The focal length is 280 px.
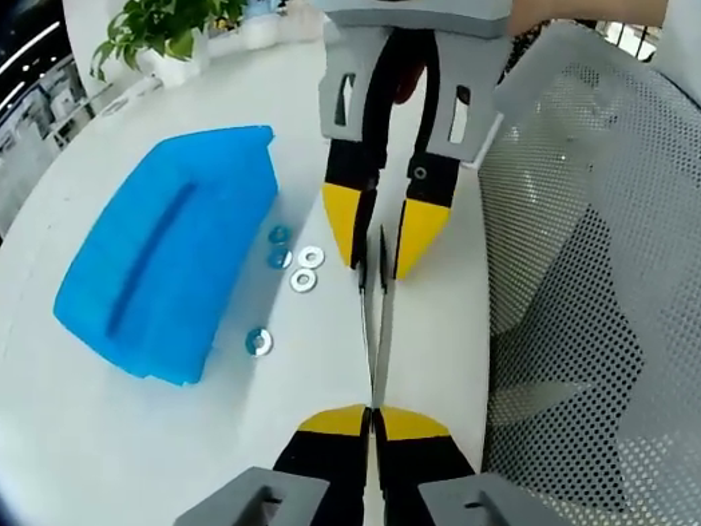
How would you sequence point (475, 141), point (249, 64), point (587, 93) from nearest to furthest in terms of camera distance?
point (475, 141)
point (587, 93)
point (249, 64)

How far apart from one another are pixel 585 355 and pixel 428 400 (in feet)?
0.300

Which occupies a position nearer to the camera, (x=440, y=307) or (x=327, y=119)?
(x=327, y=119)

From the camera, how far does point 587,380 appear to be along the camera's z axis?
10.0 cm

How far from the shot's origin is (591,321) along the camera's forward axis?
0.110 metres

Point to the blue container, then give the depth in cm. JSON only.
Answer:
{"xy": [161, 256], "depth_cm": 18.5}

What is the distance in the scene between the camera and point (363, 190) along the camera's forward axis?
0.134 meters

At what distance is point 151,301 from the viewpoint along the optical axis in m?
0.164

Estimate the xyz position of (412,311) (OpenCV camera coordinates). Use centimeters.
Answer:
(3.4, 2.7, 15.3)

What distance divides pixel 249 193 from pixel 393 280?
0.348 feet

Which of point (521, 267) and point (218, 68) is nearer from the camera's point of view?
point (521, 267)

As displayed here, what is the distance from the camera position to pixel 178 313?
11.6 cm

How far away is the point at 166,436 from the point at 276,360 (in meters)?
0.090

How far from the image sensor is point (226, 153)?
19.5cm

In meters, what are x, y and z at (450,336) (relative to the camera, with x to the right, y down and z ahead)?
(0.054, 0.040, 0.143)

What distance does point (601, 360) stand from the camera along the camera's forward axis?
0.318 ft

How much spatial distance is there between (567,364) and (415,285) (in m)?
0.105

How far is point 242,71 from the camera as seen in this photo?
431 mm
